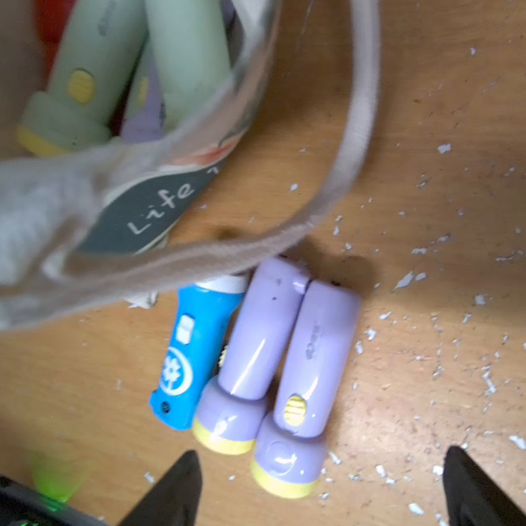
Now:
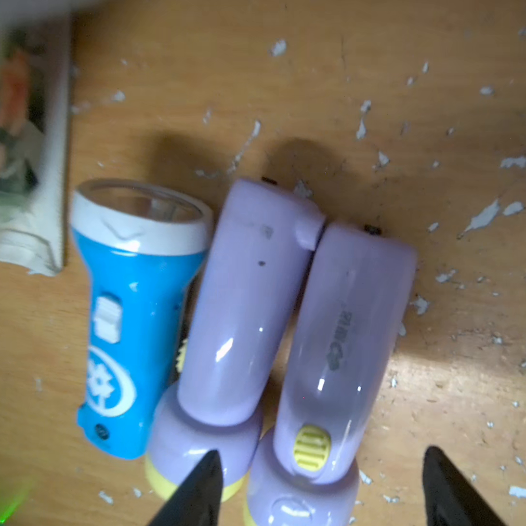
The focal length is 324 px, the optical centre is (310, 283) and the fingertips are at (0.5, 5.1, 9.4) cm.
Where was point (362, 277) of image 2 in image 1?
[329, 309]
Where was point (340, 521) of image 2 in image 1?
[314, 466]
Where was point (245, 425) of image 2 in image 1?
[258, 402]
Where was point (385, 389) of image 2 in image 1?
[350, 390]
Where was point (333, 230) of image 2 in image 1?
[314, 283]
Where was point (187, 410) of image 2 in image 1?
[224, 388]
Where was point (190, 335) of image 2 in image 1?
[229, 343]
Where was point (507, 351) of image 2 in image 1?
[424, 364]
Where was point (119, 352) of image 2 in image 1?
[187, 351]
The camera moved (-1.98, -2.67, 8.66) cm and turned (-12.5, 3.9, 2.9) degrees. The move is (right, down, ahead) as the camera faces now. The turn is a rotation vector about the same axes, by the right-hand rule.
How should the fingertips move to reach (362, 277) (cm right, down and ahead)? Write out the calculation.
Match in image 1: (329, 309)
Lens distortion: small
Without the rotation = (329, 309) rotated by (12.5, -3.9, -2.9) degrees = (306, 238)
Shift in x = 306 - 362 = -56 px
Pixels from centre = 306 - 310 = -4 px
Depth = (focal length * move right - pixels from centre * move ahead) / shift = (324 * (-1.98) - (-4) * 8.66) / (-56) = (-641.52 - (-34.64)) / (-56) = -606.88 / (-56) = 10.8 cm
Right of the camera = (x - centre x) * depth / focal length = (362 - 310) * 10.8 / 324 = 1.7 cm
Down from the camera = (y - centre y) * depth / focal length = (277 - 283) * 10.8 / 324 = -0.2 cm
Offset = (right, down, depth) - fingertips = (1.7, -0.2, 10.8) - (0.5, 5.1, 9.4) = (1.2, -5.3, 1.4) cm
Between the fingers? no
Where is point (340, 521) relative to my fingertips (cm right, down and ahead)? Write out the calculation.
Match in image 1: (314, 466)
Lens distortion: small
Without the rotation = (314, 466) rotated by (12.5, -3.9, -2.9) degrees = (299, 382)
Shift in y = 382 - 521 = -139 px
Pixels from centre = 382 - 283 = 99 px
Depth = (focal length * move down - pixels from centre * move ahead) / shift = (324 * (-2.67) - 99 * 8.66) / (-139) = (-865.08 - 857.34) / (-139) = -1722.42 / (-139) = 12.4 cm
Right of the camera ≈ 1.2 cm
Down from the camera ≈ 8.5 cm
Offset = (right, down, depth) - fingertips = (1.2, 8.5, 12.4) - (0.5, 5.1, 9.4) = (0.7, 3.4, 3.0) cm
Between the fingers? no
